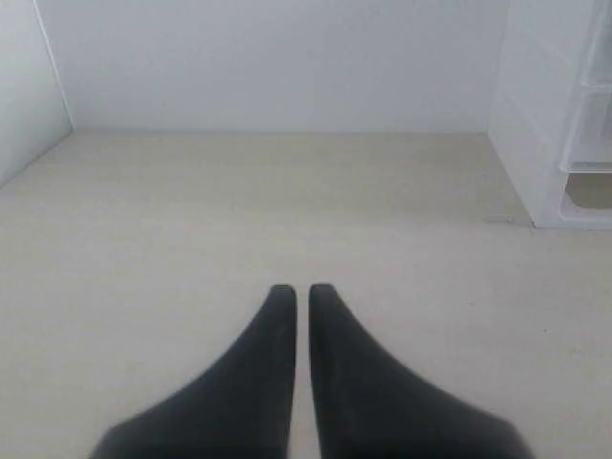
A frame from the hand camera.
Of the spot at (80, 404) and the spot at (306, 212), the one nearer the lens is the spot at (80, 404).
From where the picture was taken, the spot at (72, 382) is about 31cm away.
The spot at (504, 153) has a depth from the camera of 56cm.
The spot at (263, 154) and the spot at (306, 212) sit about 15cm from each other.
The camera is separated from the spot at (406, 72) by 62cm.
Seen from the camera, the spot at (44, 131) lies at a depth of 65cm.
